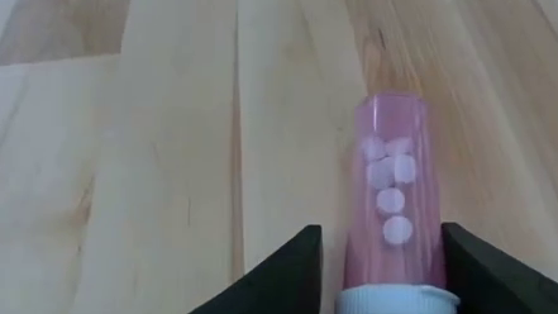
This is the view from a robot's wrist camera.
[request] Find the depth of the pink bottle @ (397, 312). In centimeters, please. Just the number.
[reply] 8.7
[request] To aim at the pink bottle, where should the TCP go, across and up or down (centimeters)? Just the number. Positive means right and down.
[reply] [0.2, 0.2]
